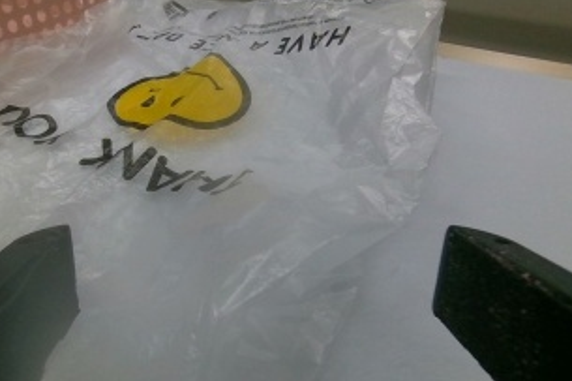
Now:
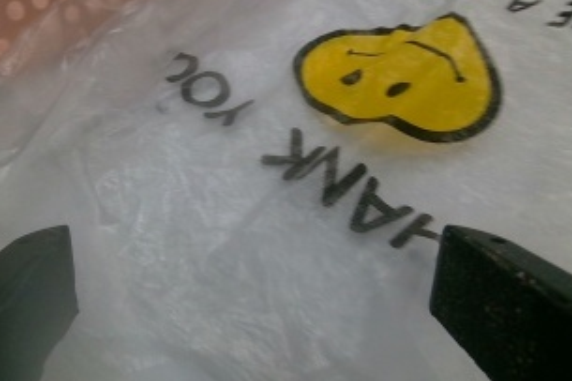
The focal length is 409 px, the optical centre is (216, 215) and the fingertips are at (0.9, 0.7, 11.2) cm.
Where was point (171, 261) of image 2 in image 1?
[0, 237]
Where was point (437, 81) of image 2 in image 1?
[204, 91]
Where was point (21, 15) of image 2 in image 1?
out of view
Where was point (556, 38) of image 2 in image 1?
[278, 60]
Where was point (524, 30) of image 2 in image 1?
[259, 58]
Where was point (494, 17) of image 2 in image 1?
[241, 54]
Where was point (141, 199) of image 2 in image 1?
out of view
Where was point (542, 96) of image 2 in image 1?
[275, 92]
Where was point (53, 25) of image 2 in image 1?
out of view
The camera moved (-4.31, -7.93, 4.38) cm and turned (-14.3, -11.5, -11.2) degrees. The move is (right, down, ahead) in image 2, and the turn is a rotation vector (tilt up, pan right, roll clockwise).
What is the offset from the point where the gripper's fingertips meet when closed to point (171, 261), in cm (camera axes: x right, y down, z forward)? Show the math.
Same point in image 1: (0, 237)
Lens distortion: small
Without the rotation = (0, 237) rotated by (14.3, 11.5, 11.2) degrees = (101, 104)
Disparity in y = 104 - 261 = -157 px
Pixels from centre = 104 - 215 = -111 px
Depth = (focal length * move down - pixels from centre * move ahead) / disparity = (409 * (-7.93) - (-111) * 4.38) / (-157) = (-3243.37 - (-486.18)) / (-157) = -2757.19 / (-157) = 17.6 cm
Right of the camera = (x - centre x) * depth / focal length = (171 - 216) * 17.6 / 409 = -1.9 cm
Down from the camera = (y - centre y) * depth / focal length = (261 - 215) * 17.6 / 409 = 2.0 cm
From the fingertips = (right, down, depth) - fingertips = (-1.9, 2.0, 17.6) - (0.9, 0.7, 11.2) = (-2.8, 1.3, 6.4) cm
Between the fingers? no
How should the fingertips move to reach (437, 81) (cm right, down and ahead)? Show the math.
Same point in image 1: (204, 91)
Lens distortion: small
Without the rotation = (204, 91) rotated by (14.3, 11.5, 11.2) degrees = (329, -28)
Disparity in y = -28 - 81 = -109 px
Pixels from centre = -28 - 215 = -243 px
Depth = (focal length * move down - pixels from centre * move ahead) / disparity = (409 * (-7.93) - (-243) * 4.38) / (-109) = (-3243.37 - (-1064.34)) / (-109) = -2179.03 / (-109) = 20.0 cm
Right of the camera = (x - centre x) * depth / focal length = (437 - 216) * 20.0 / 409 = 10.8 cm
Down from the camera = (y - centre y) * depth / focal length = (81 - 215) * 20.0 / 409 = -6.6 cm
From the fingertips = (right, down, depth) - fingertips = (10.8, -6.6, 20.0) - (0.9, 0.7, 11.2) = (9.9, -7.3, 8.8) cm
Between the fingers? no
